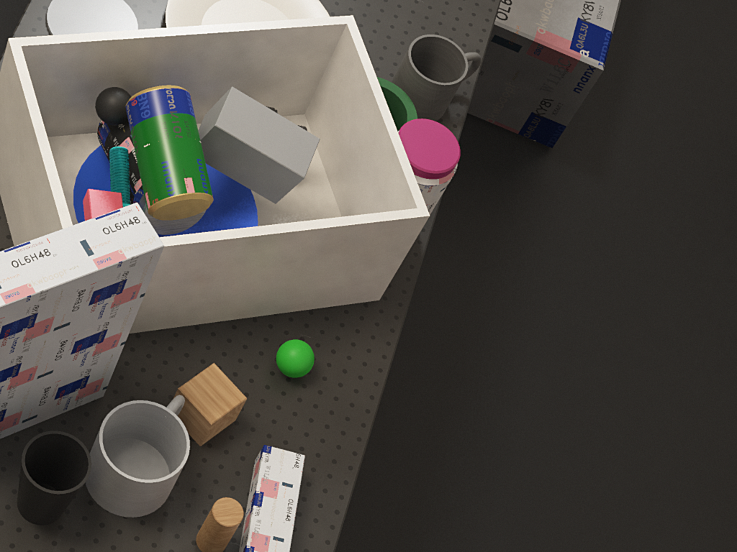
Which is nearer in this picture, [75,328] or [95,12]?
[75,328]

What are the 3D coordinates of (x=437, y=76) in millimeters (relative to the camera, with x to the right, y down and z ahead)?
(81, -236, 2309)

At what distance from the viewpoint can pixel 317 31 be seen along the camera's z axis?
82.53 inches

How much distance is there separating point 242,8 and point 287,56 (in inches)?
7.64

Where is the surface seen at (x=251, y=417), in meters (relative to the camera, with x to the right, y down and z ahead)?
(-0.120, 0.146, 2.005)

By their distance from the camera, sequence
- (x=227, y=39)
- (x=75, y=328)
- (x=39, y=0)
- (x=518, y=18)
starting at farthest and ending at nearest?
(x=518, y=18) → (x=39, y=0) → (x=227, y=39) → (x=75, y=328)

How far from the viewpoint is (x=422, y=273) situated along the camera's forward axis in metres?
2.958

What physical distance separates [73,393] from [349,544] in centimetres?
84.5

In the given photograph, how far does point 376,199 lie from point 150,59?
0.281 meters

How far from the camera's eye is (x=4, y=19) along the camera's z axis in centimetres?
297.1

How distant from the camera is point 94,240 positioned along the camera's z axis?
1.716 meters

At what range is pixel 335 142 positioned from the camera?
2.166m

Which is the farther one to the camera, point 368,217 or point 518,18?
point 518,18

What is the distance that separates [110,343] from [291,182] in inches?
10.98

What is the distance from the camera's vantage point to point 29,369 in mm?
1803

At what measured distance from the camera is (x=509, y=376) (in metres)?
2.907

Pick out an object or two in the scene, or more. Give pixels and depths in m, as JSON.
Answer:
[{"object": "ball", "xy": [295, 358], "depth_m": 2.016}, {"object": "can", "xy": [169, 152], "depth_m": 1.915}]

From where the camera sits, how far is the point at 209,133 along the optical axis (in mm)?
1985
